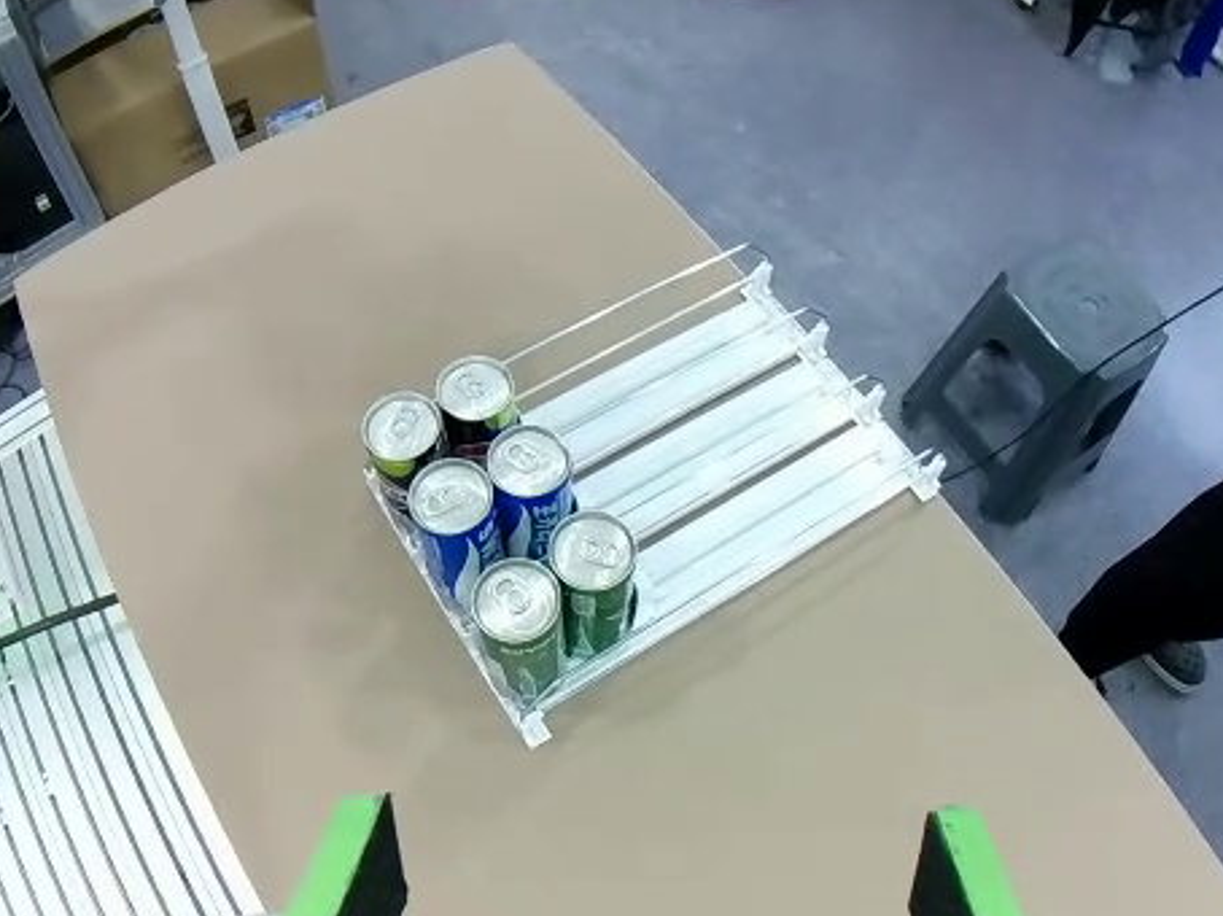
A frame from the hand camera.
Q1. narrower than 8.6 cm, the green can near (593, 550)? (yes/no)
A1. yes

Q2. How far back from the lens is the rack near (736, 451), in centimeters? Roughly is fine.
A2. Measured from the camera, the rack near (736, 451) is 75 cm away.

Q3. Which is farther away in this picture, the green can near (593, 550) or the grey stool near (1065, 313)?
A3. Ranking the green can near (593, 550) and the grey stool near (1065, 313) by depth, the farther comes out as the grey stool.

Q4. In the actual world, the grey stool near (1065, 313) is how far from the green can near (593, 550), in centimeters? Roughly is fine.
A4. Between the grey stool near (1065, 313) and the green can near (593, 550), the distance is 121 cm.

